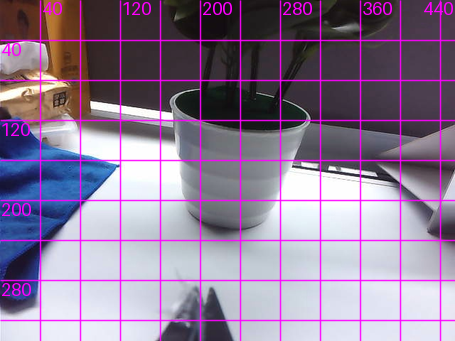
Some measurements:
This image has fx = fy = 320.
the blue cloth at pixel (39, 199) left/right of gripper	Left.
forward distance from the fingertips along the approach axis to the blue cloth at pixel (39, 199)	26 centimeters.
